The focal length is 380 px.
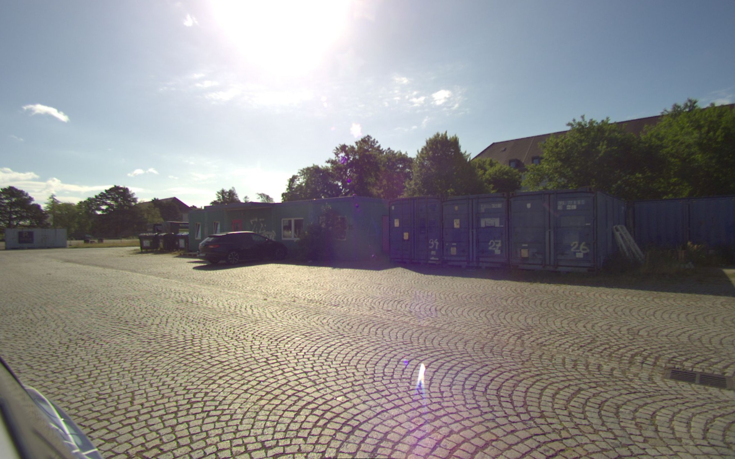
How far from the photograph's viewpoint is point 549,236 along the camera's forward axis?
1201cm

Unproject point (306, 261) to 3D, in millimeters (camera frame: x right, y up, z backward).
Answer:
(-2580, -1510, -17780)

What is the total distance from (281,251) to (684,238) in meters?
17.4

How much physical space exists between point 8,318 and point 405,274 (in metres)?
9.58

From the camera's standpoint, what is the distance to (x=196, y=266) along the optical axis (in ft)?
55.5

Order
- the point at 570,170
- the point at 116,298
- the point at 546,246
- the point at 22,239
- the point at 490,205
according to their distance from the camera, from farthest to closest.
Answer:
the point at 22,239
the point at 570,170
the point at 490,205
the point at 546,246
the point at 116,298

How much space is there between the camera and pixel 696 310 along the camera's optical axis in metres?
6.37

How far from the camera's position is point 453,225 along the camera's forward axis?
14151 millimetres

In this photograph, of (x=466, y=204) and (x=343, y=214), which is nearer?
(x=466, y=204)

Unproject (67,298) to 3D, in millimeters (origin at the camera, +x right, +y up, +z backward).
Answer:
(-6727, -1554, -8745)

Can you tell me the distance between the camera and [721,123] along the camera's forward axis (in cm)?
2484

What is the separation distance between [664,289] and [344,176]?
44.2 metres

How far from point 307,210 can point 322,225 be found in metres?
1.97

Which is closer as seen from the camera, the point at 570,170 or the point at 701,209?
the point at 701,209

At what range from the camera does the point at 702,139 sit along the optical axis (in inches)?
950

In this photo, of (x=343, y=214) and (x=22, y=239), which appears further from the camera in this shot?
(x=22, y=239)

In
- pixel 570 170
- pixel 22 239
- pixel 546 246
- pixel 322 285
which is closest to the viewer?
pixel 322 285

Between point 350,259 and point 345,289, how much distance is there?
328 inches

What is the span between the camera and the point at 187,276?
1360cm

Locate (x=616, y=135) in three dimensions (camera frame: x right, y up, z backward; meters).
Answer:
(18.53, 6.58, -27.80)

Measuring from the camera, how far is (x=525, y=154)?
7106 centimetres

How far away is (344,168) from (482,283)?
132 feet

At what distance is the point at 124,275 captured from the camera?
13.9 m
